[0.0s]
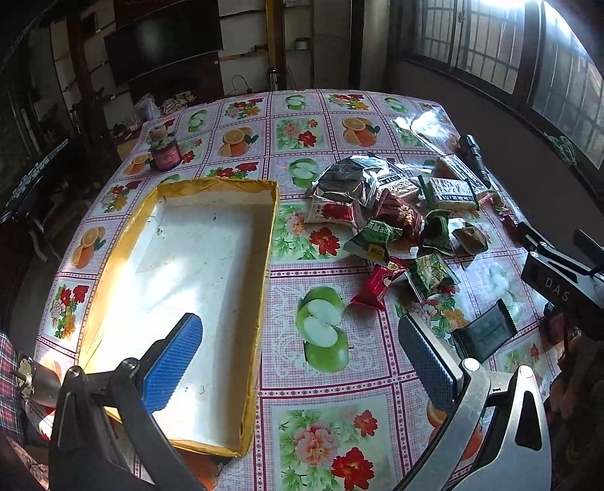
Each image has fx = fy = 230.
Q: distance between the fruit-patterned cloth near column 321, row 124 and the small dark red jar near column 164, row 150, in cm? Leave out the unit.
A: 30.7
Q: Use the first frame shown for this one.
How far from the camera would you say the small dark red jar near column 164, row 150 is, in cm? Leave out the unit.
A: 35.4
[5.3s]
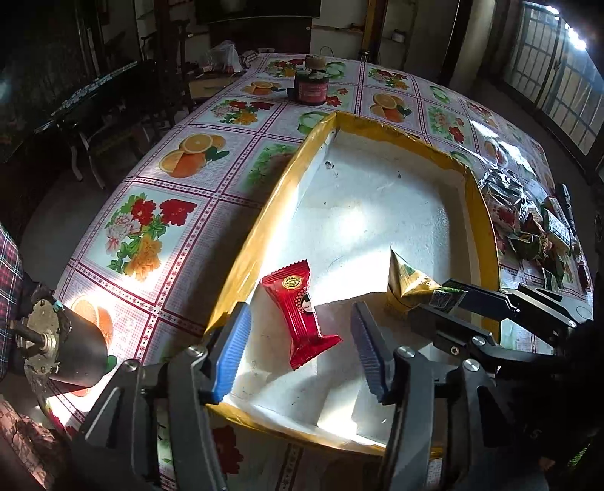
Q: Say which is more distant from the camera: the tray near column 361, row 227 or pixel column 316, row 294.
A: tray near column 361, row 227
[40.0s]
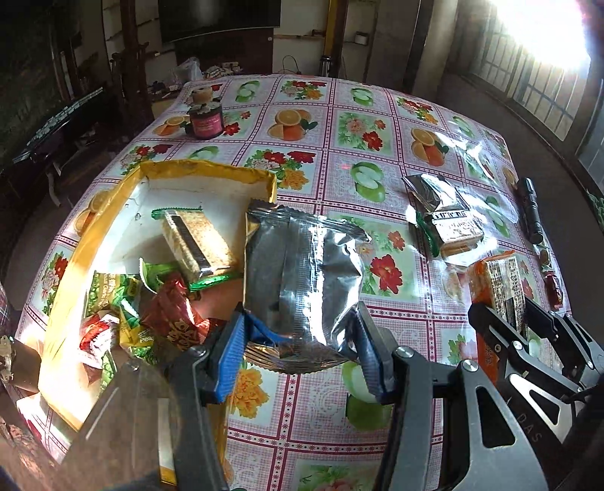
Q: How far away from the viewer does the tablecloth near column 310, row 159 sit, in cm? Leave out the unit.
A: 31.1
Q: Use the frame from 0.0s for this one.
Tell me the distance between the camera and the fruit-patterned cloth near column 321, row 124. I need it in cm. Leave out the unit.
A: 41.4
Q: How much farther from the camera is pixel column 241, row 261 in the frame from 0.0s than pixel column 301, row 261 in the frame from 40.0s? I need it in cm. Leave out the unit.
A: 14.7
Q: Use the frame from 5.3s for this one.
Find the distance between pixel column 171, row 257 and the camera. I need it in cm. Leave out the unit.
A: 17.1
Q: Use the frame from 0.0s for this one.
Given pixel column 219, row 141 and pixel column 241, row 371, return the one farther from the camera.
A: pixel column 219, row 141
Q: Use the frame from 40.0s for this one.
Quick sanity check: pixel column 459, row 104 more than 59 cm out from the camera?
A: Yes
